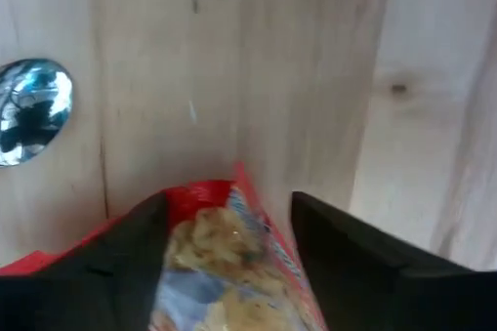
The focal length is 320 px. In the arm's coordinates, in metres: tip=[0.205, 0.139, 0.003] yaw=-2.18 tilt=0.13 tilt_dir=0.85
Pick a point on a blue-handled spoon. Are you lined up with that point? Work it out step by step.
Blue-handled spoon: pixel (3, 114)
Going straight down, the gripper lands at: (236, 211)
Gap right in the image ≈ -0.078 m
Gap up in the image ≈ 0.032 m
Image right, in the arm's axes = (cos(yaw), sin(yaw)) = (cos(-2.18), sin(-2.18)) = (-0.572, -0.820)
Image up, in the arm's axes = (-sin(yaw), cos(yaw)) = (0.820, -0.572)
Move = gap right · image right + gap up · image up = -0.078 · (-0.572, -0.820) + 0.032 · (0.820, -0.572) = (0.071, 0.046) m
Goal = tip + move = (0.205, 0.139) + (0.071, 0.046) = (0.276, 0.185) m
Distance to move = √(0.071² + 0.046²) = 0.085 m
Lined up (within 0.02 m)? 0.085 ≥ 0.02, so no
